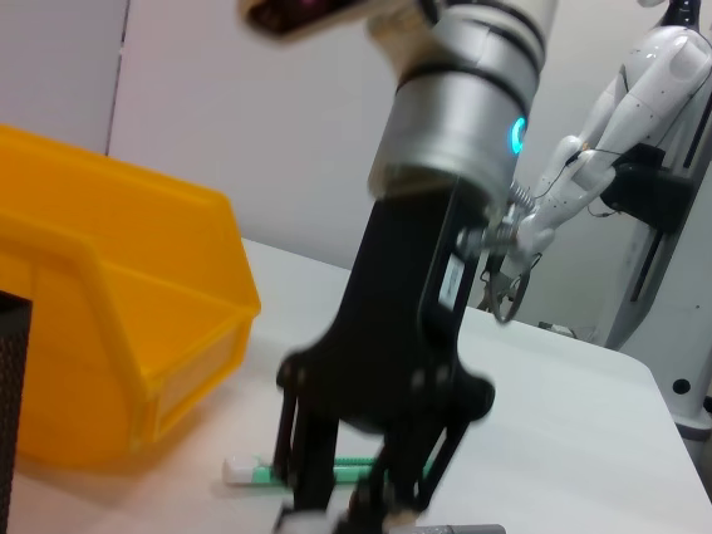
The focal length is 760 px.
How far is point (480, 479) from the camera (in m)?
0.458
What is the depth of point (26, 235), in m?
0.318
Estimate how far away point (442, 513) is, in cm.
41.3
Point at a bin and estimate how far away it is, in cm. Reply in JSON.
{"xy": [99, 302], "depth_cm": 32.2}
